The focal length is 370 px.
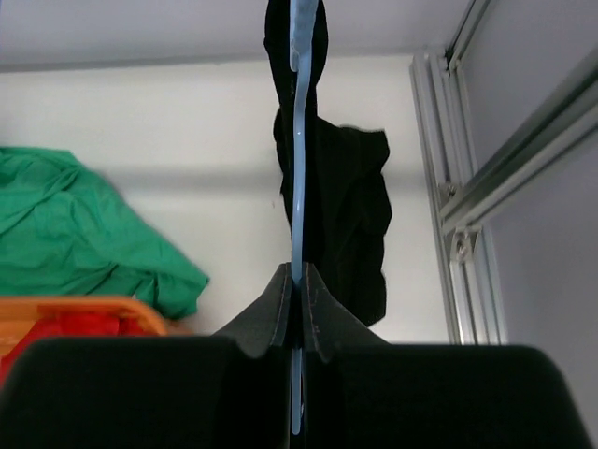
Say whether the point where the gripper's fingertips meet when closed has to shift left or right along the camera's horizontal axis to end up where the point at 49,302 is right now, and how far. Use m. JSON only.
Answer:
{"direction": "left", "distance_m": 0.270}

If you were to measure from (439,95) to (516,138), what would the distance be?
1.021 ft

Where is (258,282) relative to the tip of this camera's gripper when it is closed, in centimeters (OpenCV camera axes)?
(-6.2, 6.2, 40.6)

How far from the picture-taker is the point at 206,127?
645mm

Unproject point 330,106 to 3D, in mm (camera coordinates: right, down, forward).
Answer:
(54, -219, 647)

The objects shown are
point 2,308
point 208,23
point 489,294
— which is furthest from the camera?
point 208,23

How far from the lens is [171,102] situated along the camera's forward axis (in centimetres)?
66.4

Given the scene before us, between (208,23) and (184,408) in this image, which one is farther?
(208,23)

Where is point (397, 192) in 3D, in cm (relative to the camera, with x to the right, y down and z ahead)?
(15.8, -6.0, 59.1)

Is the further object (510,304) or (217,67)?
(217,67)

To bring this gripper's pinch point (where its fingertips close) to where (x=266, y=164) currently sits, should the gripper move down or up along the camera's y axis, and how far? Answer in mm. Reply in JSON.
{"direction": "up", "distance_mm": 127}

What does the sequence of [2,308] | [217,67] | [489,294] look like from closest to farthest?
[2,308] → [489,294] → [217,67]

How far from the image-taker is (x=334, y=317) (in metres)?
0.089

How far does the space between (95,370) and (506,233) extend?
1.912 feet

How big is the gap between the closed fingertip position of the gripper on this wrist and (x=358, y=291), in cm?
39.0

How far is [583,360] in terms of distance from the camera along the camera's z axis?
0.379 meters

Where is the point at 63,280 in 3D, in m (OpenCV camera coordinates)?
(-0.353, 0.076, 0.538)

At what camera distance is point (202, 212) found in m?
0.594

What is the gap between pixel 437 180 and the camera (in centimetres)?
55.8

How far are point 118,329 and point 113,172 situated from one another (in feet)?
0.942

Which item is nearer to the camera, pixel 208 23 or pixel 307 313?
pixel 307 313

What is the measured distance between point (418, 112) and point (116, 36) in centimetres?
55.5

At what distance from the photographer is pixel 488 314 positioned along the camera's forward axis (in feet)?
1.634

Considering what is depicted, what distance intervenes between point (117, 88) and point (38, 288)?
0.383 metres

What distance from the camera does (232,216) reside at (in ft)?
1.935

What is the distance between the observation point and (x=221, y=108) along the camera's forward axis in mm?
655
